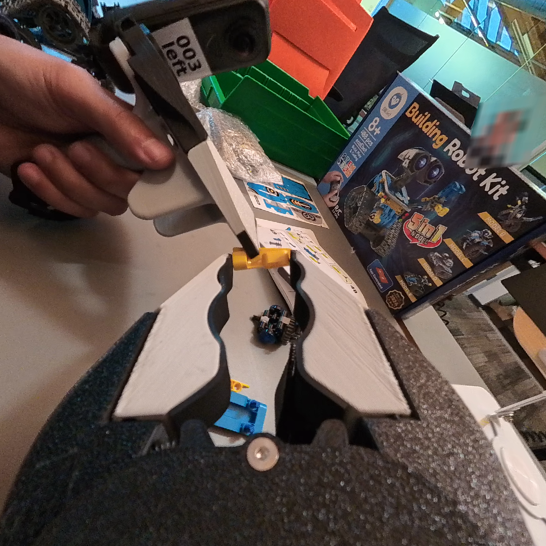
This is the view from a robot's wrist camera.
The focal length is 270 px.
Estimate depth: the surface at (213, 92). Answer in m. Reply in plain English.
0.450 meters.
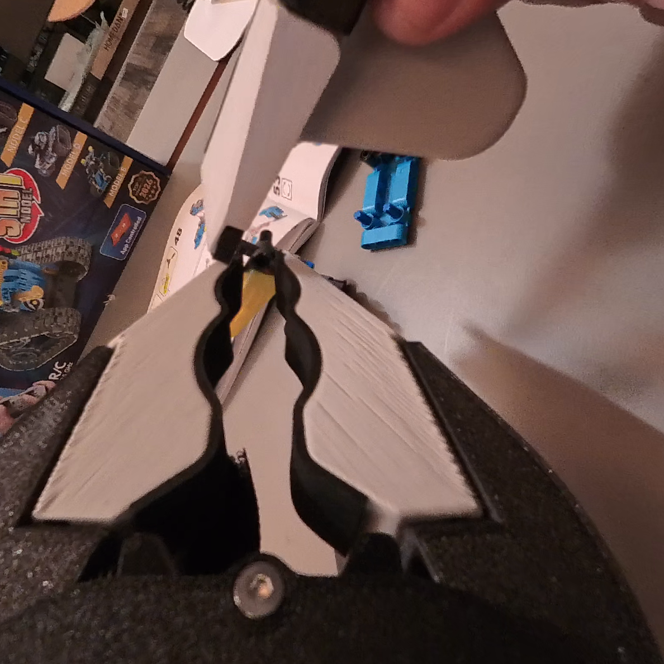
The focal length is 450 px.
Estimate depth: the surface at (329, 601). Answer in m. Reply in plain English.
0.054 meters.
